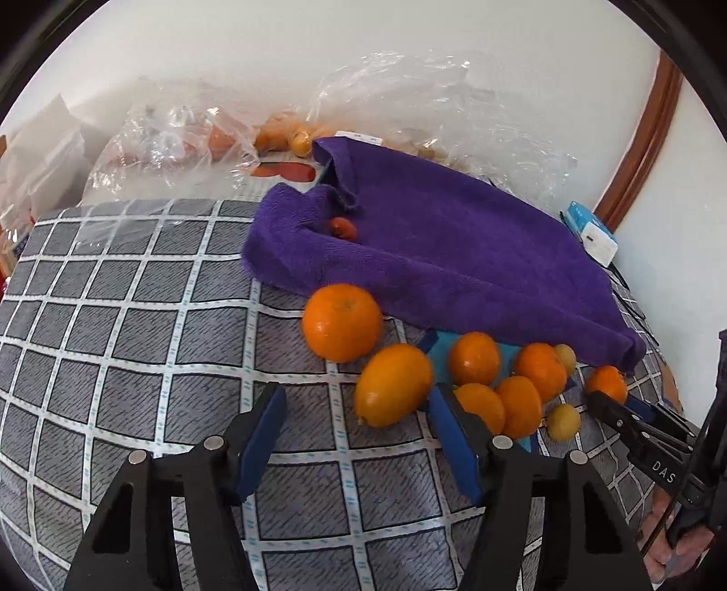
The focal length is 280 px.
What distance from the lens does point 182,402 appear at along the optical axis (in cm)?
10.4

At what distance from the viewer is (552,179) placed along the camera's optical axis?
34.2cm

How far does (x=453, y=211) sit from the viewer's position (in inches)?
11.04

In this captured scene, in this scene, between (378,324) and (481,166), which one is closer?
(378,324)

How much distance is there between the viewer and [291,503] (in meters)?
0.092

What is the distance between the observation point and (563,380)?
13.8 centimetres

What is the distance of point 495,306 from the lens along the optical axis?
0.157 metres

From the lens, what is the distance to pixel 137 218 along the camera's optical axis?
0.507ft

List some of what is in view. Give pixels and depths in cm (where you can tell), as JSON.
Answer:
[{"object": "white wall", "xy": [318, 50]}, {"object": "oval orange fruit", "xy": [393, 384], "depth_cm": 11.4}]

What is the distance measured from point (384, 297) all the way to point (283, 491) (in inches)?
4.36

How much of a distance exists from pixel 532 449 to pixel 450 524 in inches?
2.88

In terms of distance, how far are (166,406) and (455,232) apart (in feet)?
0.854

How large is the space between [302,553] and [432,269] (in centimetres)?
15.0

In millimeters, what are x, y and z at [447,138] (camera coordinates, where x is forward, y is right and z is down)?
(325, 125, -251)

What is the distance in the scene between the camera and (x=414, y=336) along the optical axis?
6.36 inches

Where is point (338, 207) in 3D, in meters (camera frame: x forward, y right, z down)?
(0.197, -0.015, -0.080)

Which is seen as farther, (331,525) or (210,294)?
(210,294)

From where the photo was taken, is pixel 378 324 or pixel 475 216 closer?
pixel 378 324
